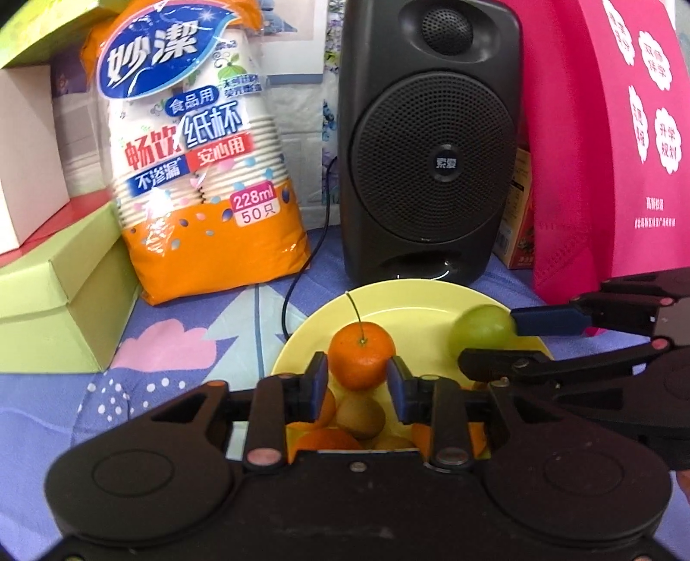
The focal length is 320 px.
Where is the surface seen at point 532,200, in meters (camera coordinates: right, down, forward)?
(0.164, -0.072, 0.252)

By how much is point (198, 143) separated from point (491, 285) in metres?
0.27

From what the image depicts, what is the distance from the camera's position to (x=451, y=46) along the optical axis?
0.15 meters

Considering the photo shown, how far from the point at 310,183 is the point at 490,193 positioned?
0.19m

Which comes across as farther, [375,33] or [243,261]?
[243,261]

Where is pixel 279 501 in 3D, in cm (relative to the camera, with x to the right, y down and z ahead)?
(-1.4, 4.0, 4.5)

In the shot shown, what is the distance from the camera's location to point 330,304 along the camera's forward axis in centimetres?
20.8

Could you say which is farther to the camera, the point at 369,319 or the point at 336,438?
the point at 369,319

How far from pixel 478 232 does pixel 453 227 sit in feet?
0.08

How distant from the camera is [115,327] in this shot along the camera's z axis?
0.19 meters

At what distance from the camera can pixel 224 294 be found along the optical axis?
244 millimetres

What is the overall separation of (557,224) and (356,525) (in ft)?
0.88

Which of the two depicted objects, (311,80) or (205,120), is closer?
(205,120)

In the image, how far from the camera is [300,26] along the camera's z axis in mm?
205

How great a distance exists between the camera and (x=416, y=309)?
0.22m

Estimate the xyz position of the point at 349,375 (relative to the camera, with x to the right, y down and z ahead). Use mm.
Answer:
(-3, 56, 176)

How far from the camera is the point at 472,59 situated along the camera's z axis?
152mm

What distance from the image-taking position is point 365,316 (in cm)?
21.9

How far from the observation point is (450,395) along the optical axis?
85 millimetres

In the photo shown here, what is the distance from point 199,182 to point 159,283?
0.09 meters

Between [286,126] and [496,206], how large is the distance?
7.98 inches
